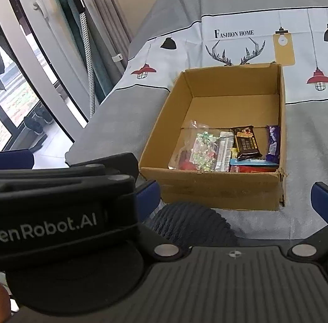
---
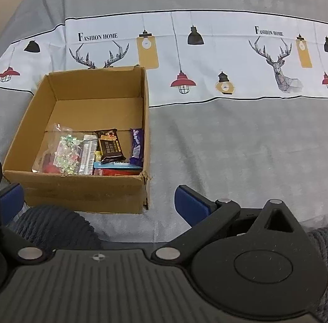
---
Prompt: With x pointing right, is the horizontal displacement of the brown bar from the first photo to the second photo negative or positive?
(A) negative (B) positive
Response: A

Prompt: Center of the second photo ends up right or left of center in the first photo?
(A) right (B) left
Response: A

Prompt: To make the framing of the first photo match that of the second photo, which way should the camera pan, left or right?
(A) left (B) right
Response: B

